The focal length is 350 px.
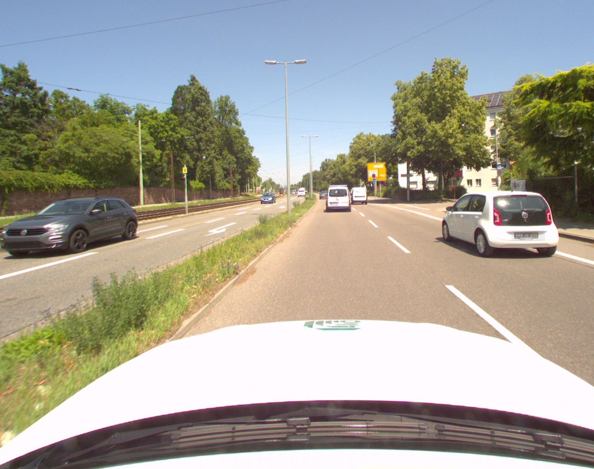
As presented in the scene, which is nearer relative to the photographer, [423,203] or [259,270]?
[259,270]

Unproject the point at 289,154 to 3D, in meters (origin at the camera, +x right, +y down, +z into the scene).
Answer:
(-0.41, -4.44, 19.35)

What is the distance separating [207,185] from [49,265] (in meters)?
62.2

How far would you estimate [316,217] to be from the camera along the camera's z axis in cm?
1932

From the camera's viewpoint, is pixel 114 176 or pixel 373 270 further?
pixel 114 176

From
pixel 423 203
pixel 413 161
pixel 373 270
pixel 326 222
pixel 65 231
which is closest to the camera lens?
pixel 373 270

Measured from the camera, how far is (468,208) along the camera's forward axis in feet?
28.9

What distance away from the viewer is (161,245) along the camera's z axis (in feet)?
36.2

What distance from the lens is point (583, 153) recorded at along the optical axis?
12.4 m

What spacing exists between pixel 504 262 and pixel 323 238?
5448 millimetres

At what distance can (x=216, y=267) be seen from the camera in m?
6.20

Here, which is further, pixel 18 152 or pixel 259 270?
pixel 18 152

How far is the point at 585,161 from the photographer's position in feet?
39.1

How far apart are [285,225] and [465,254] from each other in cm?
697

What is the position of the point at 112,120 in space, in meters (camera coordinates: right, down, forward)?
(-29.71, -18.43, 57.56)

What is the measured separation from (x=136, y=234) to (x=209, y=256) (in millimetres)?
7160

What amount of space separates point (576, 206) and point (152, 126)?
153 ft

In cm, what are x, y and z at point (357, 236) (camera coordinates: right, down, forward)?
(200, 4, 1143)

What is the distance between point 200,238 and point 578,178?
14.2 metres

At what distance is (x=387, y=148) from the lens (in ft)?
119

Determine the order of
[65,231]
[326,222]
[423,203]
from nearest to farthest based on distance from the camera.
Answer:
[65,231]
[326,222]
[423,203]

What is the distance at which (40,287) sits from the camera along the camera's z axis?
21.6 ft

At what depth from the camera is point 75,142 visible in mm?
34567
